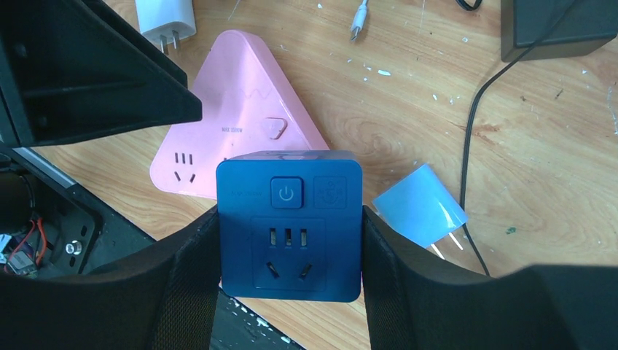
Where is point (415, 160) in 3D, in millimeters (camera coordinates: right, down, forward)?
(74, -8, 214)

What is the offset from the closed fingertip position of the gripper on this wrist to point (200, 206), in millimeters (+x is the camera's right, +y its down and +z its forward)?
(-85, 9, 118)

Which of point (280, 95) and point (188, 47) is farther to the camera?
point (188, 47)

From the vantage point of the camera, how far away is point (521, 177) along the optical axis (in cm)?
19.5

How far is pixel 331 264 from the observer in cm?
12.4

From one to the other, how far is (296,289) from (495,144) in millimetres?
159

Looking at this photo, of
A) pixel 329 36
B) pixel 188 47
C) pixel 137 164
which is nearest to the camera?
pixel 329 36

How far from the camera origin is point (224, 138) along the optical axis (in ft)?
0.705

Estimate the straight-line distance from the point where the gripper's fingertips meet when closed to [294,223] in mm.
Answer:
25

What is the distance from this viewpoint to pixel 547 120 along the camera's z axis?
0.623 feet

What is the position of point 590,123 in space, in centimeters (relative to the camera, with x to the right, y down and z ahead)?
(16.8, -2.9, 18.4)

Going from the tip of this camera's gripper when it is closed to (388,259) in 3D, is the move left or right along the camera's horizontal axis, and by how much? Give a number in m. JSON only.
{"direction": "right", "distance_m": 0.030}

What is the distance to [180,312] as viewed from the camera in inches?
3.59

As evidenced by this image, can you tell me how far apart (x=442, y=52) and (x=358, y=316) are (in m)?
0.193

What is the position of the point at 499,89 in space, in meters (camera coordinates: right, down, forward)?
(0.123, -0.053, 0.197)

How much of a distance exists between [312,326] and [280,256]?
5.66 inches

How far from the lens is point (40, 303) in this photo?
47 millimetres

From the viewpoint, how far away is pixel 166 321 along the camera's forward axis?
0.082 metres

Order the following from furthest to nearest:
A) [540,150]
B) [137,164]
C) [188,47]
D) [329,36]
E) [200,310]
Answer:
[137,164], [188,47], [329,36], [540,150], [200,310]

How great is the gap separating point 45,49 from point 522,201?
0.263 m

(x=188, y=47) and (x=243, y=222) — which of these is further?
(x=188, y=47)

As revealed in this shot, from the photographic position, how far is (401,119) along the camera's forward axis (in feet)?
0.708

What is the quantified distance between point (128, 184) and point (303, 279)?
23.5cm

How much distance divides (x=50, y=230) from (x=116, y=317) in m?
0.335

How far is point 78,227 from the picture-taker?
30.0cm

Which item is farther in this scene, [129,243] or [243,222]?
[129,243]

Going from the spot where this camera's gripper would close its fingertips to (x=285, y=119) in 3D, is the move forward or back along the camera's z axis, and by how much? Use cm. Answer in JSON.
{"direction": "forward", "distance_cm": 4.9}
